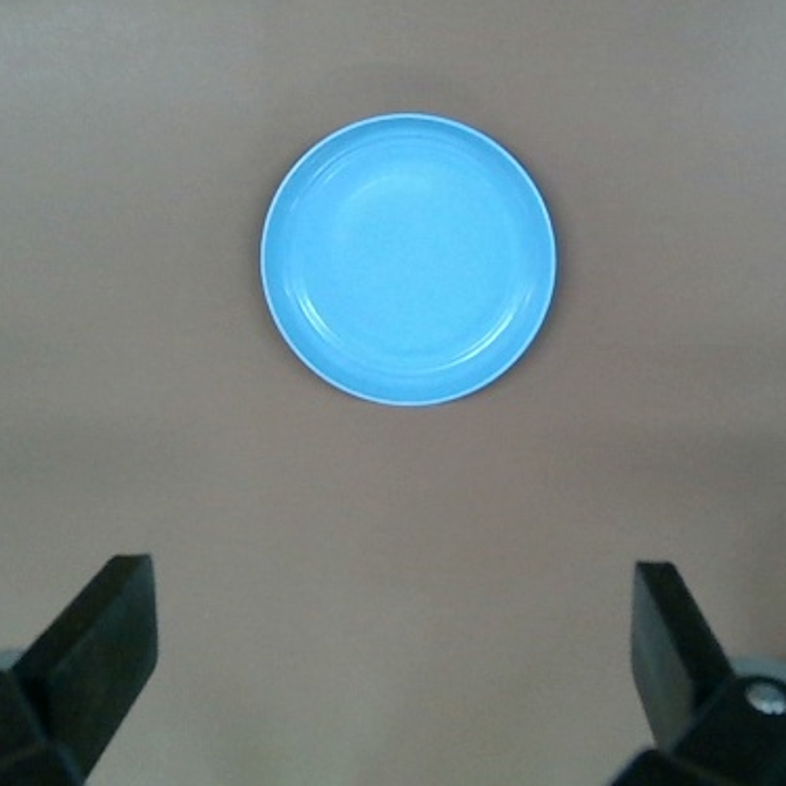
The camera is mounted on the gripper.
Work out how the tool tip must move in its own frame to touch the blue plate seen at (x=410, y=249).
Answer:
Left 0.6 inches, then up 1.5 inches, then forward 16.2 inches.
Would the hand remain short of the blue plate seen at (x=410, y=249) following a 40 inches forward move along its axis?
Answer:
Nope.
